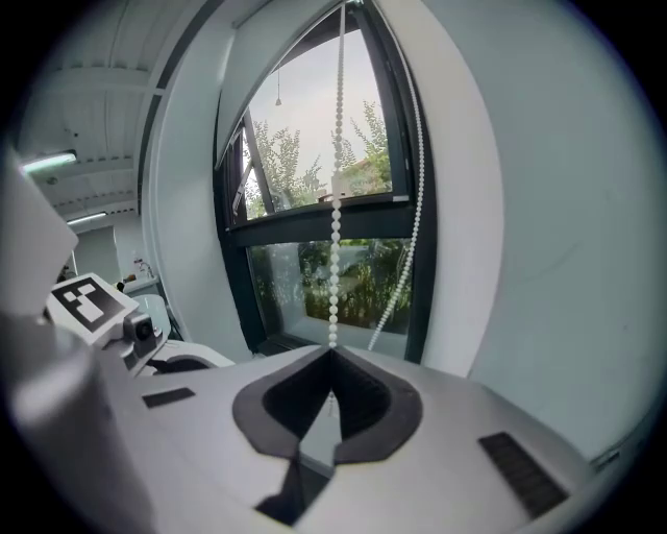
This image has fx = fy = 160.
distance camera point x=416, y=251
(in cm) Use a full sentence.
Point x=416, y=251 is at a depth of 27.6 centimetres.
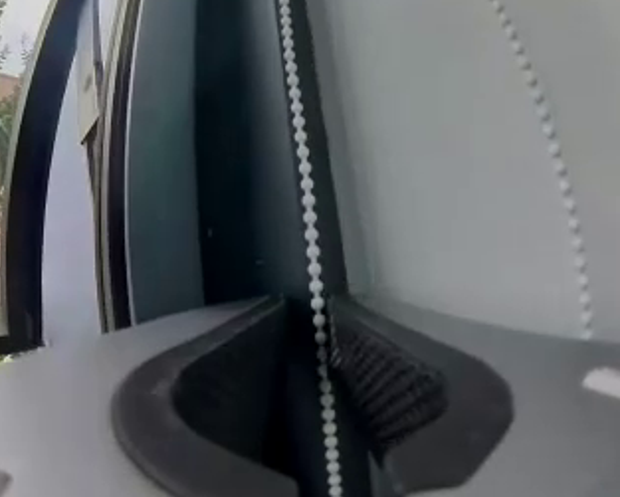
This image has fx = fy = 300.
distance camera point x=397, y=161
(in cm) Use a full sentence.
Point x=397, y=161 is at a depth of 12.8 centimetres.
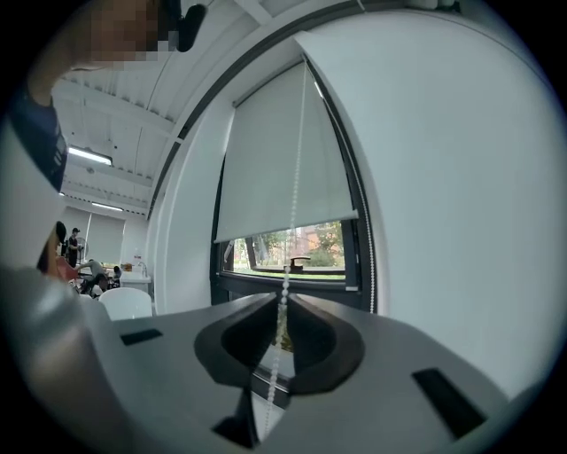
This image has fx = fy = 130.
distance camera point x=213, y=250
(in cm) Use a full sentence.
Point x=213, y=250 is at a depth of 72.0 centimetres.
